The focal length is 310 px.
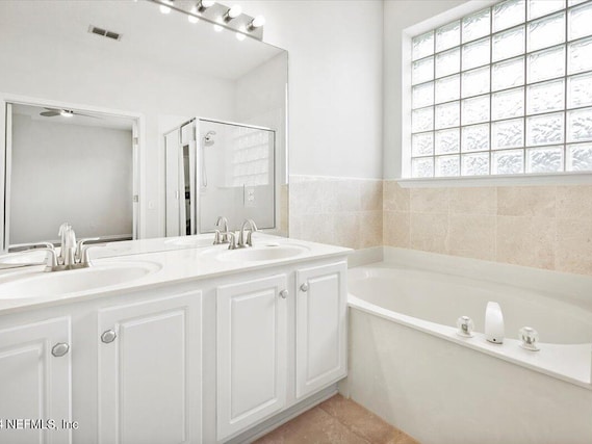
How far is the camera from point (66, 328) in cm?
90

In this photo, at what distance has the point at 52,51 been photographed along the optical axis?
1.30 meters

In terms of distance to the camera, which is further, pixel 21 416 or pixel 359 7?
pixel 359 7

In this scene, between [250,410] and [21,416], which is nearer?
[21,416]

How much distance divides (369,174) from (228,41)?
1.48m

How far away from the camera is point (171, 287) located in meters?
1.10

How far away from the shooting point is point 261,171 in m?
2.03

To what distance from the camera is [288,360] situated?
4.74ft

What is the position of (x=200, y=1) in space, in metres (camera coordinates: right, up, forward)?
(-0.53, 1.22, 1.73)

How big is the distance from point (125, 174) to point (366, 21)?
229 cm

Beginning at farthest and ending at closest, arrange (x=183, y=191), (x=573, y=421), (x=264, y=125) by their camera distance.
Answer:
(x=264, y=125) > (x=183, y=191) > (x=573, y=421)

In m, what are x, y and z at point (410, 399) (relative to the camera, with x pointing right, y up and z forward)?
(0.53, -0.83, 1.46)

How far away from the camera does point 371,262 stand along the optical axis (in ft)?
8.93

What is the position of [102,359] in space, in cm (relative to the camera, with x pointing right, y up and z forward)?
(-59, -42, 96)

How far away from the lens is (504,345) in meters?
1.21

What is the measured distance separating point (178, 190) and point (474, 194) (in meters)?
1.97

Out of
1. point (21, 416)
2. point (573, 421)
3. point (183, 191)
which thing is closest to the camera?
point (21, 416)

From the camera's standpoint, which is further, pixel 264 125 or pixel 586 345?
pixel 264 125

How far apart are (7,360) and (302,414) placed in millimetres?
1278

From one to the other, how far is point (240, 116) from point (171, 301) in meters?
1.21

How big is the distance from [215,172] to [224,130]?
0.83ft

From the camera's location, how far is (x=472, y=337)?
128 cm

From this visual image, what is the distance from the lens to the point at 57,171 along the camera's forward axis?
1319 millimetres
